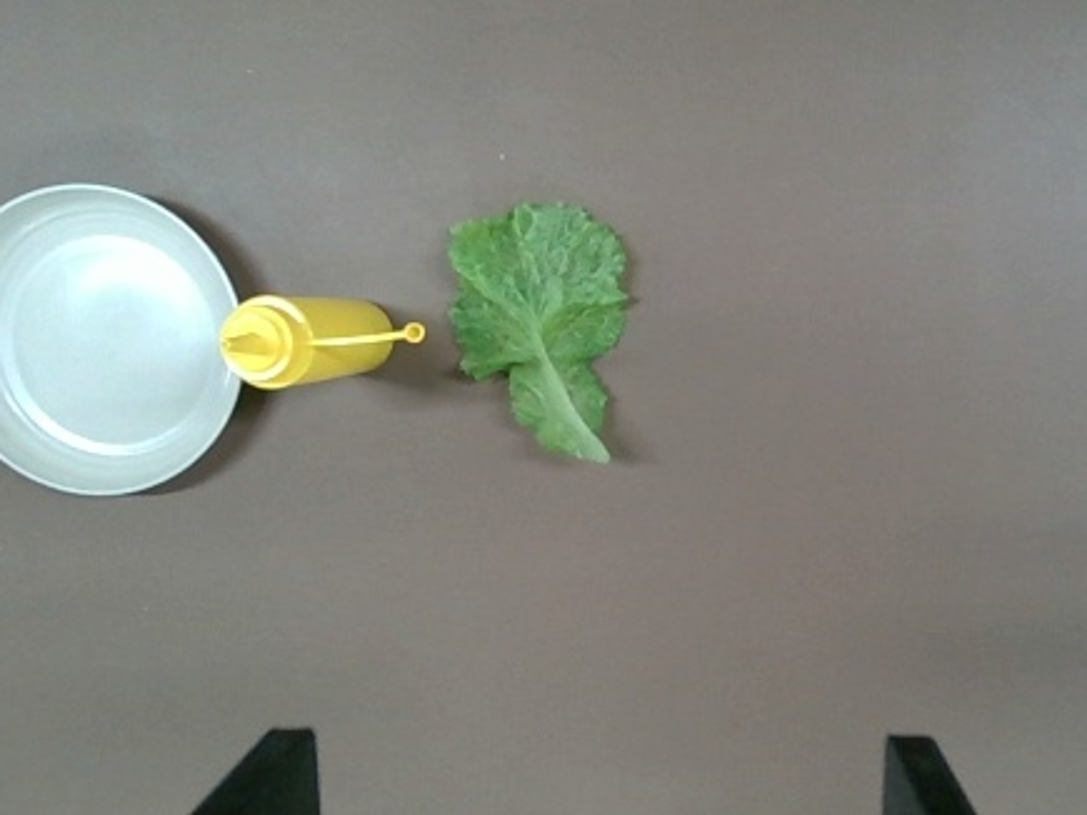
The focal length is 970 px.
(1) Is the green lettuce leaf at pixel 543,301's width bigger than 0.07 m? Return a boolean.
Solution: true
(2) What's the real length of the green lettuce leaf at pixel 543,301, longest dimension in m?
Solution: ~0.149 m
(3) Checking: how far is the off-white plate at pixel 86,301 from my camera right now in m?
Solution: ~0.626 m
